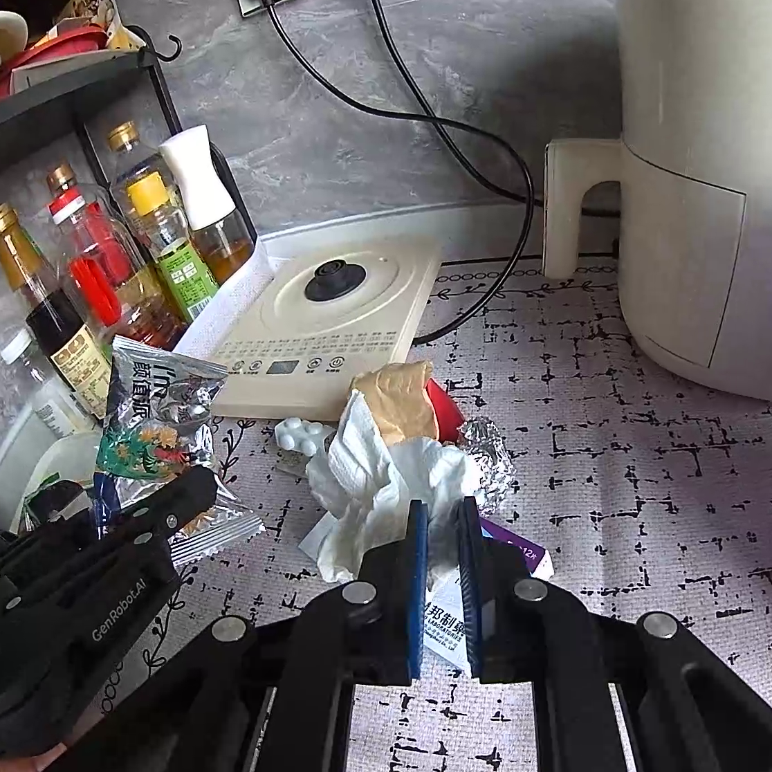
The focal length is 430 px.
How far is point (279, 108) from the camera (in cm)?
32.6
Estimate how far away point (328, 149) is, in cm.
35.9
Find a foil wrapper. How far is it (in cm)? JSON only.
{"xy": [478, 436], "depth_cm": 20.4}
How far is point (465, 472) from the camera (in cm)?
13.1
